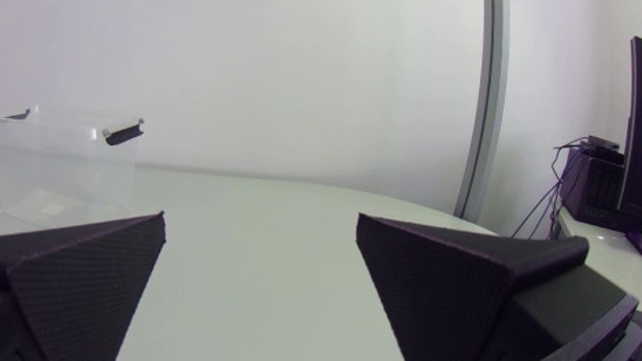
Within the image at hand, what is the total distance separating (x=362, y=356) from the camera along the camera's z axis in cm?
29.2

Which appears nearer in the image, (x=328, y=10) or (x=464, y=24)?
(x=328, y=10)

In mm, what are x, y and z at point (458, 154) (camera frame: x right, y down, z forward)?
(452, -72, 947)

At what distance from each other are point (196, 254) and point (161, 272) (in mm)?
67

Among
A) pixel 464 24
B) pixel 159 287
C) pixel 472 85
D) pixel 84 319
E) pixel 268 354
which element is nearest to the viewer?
pixel 84 319

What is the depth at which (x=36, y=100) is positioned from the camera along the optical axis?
0.592m

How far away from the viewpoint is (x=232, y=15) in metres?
0.667

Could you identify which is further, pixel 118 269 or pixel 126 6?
pixel 126 6

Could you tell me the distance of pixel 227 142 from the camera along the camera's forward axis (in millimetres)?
768

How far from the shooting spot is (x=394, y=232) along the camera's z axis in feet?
0.281

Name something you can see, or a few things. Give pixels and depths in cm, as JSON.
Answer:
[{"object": "container", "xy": [58, 166], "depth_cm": 30.9}]

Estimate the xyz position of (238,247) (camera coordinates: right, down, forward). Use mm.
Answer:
(-124, 106, 461)

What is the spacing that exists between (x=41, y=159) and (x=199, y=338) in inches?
12.59

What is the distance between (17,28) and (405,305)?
109.1 centimetres

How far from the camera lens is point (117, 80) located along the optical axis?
0.646 meters

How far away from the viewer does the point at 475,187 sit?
69.4 centimetres

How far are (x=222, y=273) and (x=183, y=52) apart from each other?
56.2 centimetres

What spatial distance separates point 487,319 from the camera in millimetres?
50
